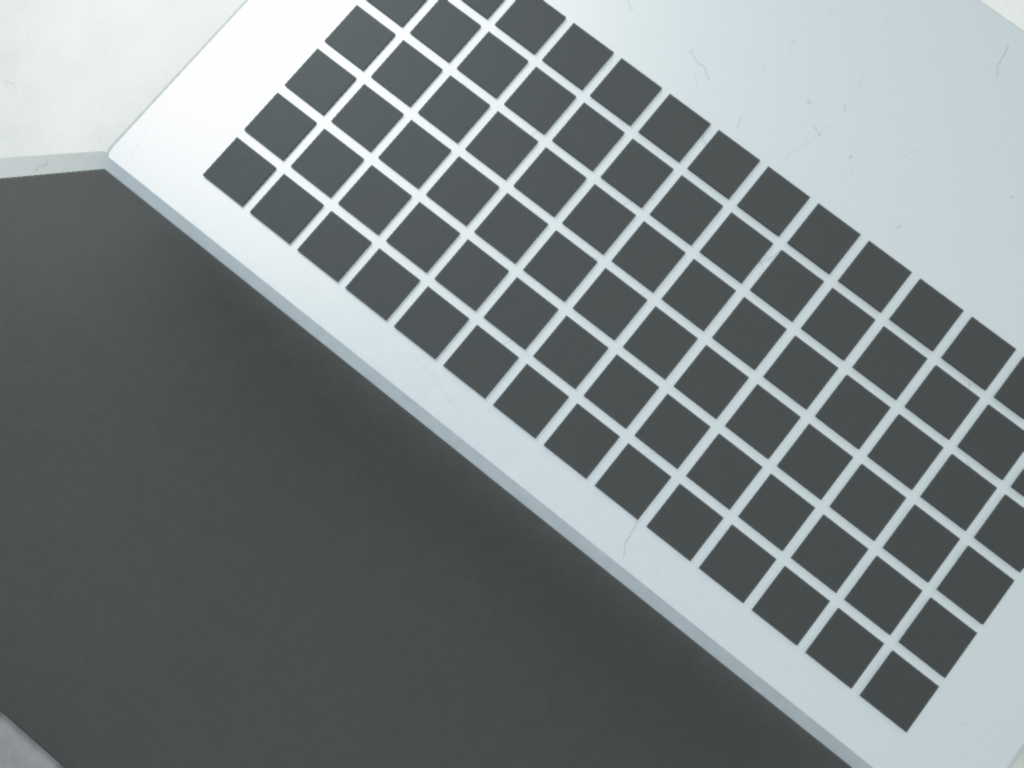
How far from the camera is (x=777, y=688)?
1.172 feet

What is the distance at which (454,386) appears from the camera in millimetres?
374

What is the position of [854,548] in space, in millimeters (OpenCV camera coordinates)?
(99, 47, 365)

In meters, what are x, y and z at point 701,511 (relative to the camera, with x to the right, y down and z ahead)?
(0.055, 0.037, 0.366)

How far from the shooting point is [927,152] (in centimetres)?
39.0

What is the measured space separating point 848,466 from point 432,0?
0.19 metres

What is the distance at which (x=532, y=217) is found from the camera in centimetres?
38.4

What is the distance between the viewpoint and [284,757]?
0.22 metres

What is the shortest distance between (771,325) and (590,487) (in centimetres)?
7.3

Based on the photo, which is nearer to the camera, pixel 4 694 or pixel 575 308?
pixel 4 694

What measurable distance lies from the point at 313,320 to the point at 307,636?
142mm

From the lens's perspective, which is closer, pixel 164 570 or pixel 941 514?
pixel 164 570

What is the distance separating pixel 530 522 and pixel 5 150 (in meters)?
0.21

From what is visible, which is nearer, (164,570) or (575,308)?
(164,570)

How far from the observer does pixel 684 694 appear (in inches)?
12.76

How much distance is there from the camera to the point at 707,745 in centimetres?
31.0

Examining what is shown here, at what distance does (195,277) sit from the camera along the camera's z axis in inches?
13.97
